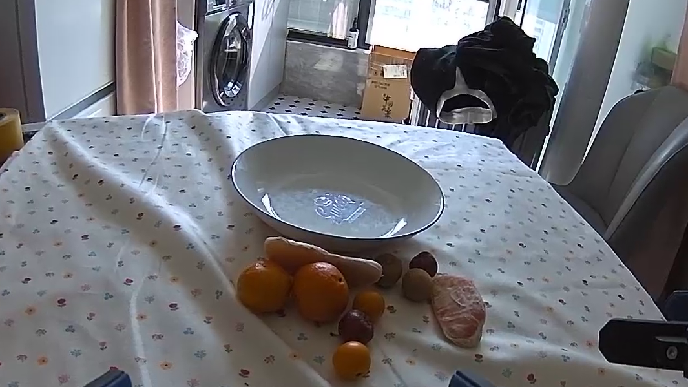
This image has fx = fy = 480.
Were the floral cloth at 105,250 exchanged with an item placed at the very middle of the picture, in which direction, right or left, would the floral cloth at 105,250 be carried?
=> Right
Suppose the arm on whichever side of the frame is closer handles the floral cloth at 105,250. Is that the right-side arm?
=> No
